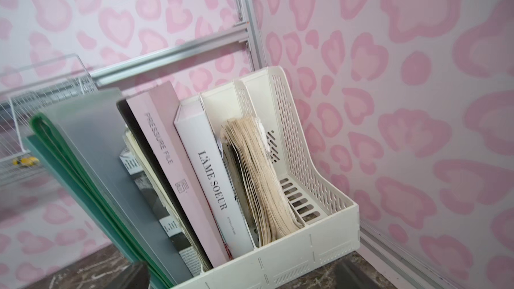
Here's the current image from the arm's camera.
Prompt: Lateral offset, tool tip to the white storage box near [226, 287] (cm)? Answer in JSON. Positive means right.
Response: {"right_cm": -1.9}

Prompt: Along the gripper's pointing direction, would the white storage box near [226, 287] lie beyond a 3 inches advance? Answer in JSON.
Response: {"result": true}

